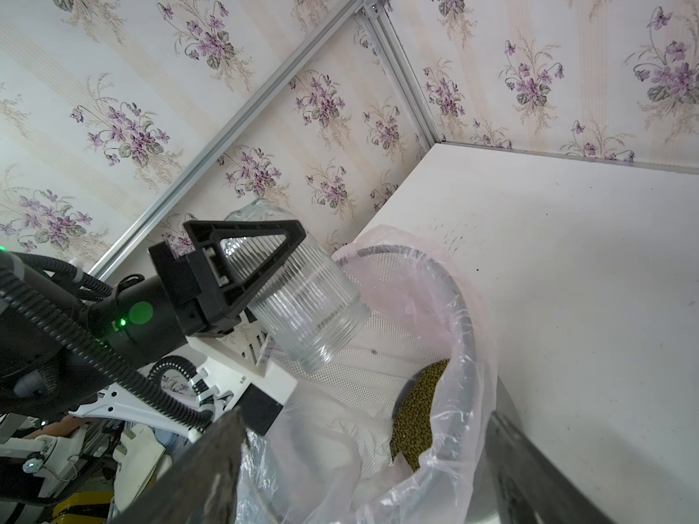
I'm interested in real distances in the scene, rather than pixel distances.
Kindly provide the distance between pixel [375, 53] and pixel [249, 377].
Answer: 75.9 centimetres
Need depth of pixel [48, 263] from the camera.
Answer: 19.5 centimetres
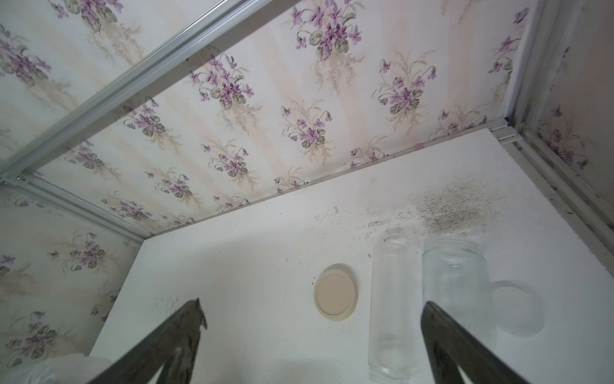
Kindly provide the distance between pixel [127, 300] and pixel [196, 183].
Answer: 39.8 centimetres
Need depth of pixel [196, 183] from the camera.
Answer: 65.4 centimetres
